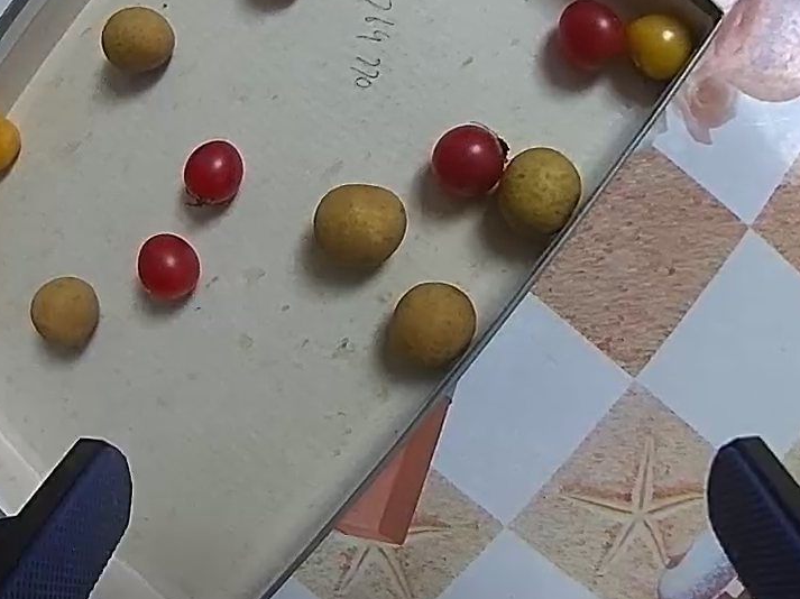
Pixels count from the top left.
### Drawing a vertical divider line midway between the yellow-green fruit seen at column 536, row 195 and the red cherry tomato seen at column 212, row 169, which side of it is the red cherry tomato seen at column 212, row 169 on, right or left?
left

### Which side of the yellow-green fruit seen at column 536, row 195 is the midpoint between the yellow-green fruit seen at column 536, row 195 and the red cherry tomato seen at column 212, row 169, left or right?
left

